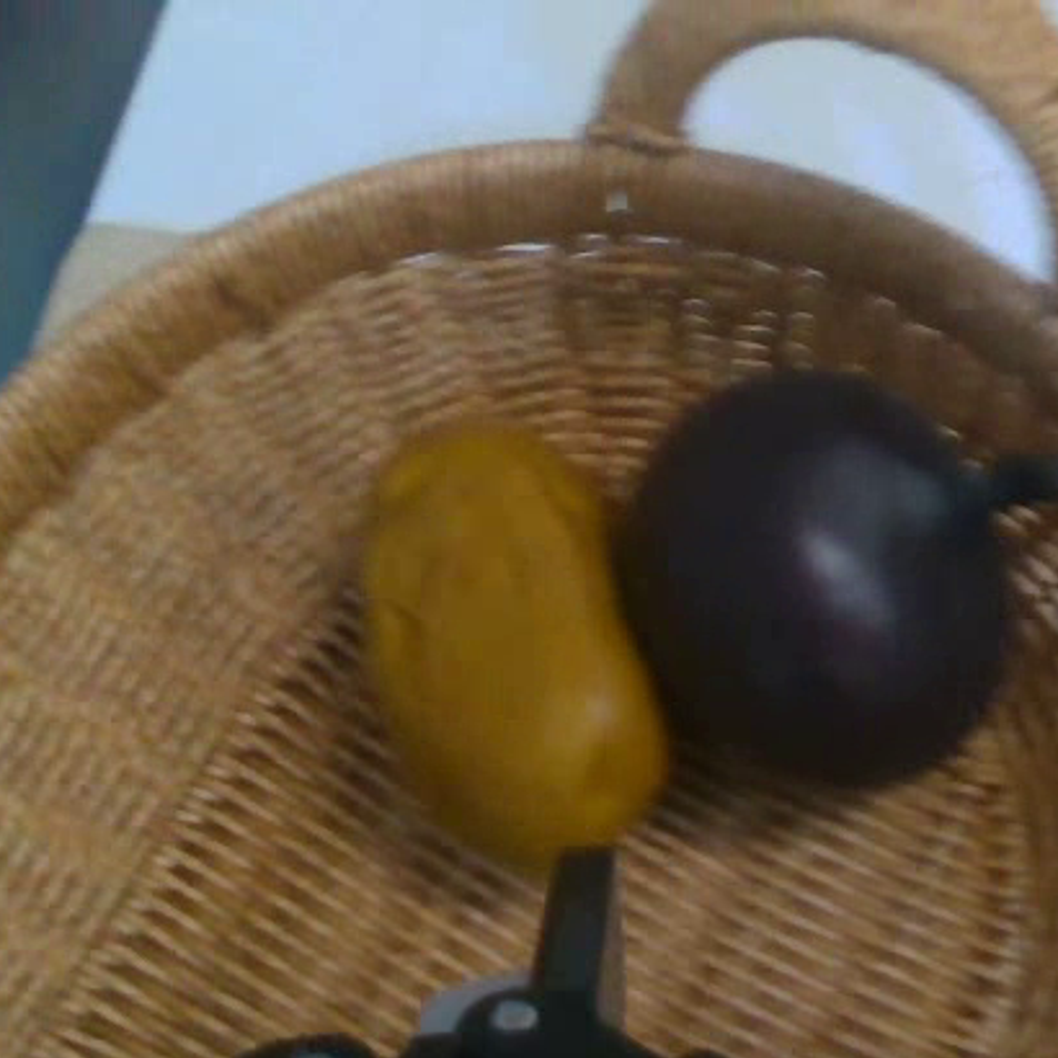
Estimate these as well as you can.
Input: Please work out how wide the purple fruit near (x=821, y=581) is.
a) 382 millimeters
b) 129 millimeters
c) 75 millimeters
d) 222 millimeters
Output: c
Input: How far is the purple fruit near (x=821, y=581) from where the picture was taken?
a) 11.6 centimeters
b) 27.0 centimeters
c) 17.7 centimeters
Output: b
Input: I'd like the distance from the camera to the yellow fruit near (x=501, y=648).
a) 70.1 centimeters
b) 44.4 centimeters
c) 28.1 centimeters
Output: c
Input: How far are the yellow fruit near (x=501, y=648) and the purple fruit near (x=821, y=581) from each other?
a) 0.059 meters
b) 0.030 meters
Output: a
